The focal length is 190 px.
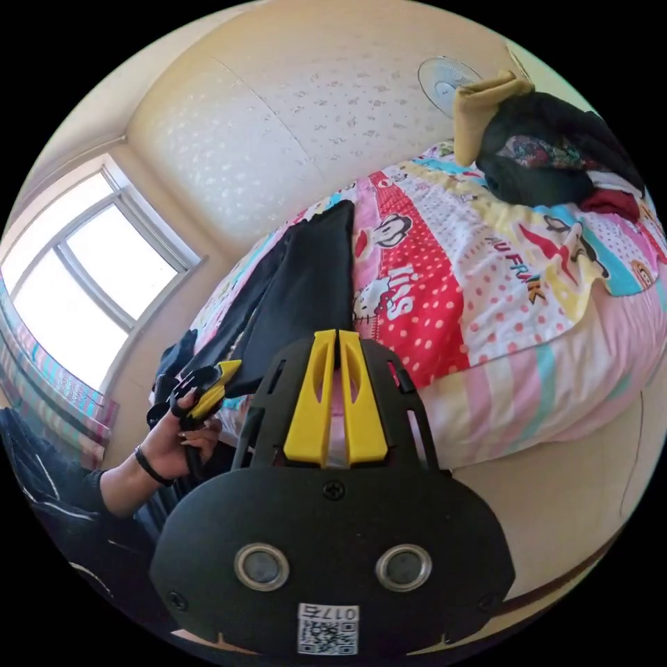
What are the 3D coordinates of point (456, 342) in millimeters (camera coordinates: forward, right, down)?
(196, 141, 3)

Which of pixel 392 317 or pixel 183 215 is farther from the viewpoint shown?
pixel 183 215

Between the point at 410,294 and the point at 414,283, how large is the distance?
1.01 inches

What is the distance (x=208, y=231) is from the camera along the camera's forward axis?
69.27 inches

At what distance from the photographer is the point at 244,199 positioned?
1510mm

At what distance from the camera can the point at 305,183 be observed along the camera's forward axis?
1.395m

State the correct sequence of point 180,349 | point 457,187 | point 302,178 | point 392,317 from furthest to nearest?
point 302,178, point 180,349, point 457,187, point 392,317

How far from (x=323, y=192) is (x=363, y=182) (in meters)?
0.430

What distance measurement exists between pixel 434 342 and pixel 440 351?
0.012 meters

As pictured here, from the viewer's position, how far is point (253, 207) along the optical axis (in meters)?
1.576

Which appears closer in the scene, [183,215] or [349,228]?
[349,228]

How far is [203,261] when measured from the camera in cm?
172.0

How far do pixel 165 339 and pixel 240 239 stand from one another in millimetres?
1313

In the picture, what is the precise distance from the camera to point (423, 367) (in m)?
0.200

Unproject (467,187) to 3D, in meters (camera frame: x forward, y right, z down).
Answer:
(0.399, 0.413, -0.465)

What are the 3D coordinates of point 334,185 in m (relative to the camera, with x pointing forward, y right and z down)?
(1.400, 0.014, -1.351)

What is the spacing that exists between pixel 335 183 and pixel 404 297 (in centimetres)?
170.5

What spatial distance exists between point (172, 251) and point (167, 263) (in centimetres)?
14.6

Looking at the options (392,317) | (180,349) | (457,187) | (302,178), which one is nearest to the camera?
(392,317)

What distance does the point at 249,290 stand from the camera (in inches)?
26.67

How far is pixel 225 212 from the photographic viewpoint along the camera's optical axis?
1.601 metres

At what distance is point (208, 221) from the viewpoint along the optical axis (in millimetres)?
1662

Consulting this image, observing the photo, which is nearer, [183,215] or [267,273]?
[267,273]
